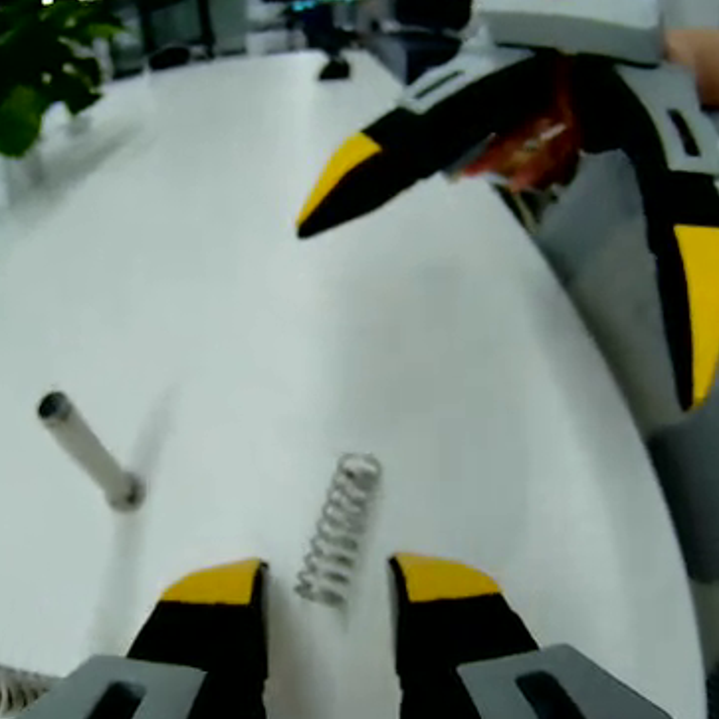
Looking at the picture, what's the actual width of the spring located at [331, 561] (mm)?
Best guess: 16mm.

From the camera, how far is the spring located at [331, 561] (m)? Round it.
Roughly 0.13m.

